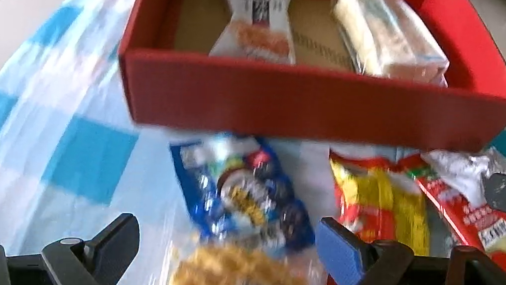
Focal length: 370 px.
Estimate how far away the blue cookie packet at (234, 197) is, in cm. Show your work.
Actual size ≈ 6.7 cm
Opposite edges: (189, 212), (290, 180)
Size in the image = √((290 - 189)² + (212 - 180)²) = 106 px
Distance = focal length × actual size / size in the image = 370 × 6.7 / 106 = 23.4 cm
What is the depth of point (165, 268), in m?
0.212
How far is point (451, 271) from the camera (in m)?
0.075
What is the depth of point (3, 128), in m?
0.248
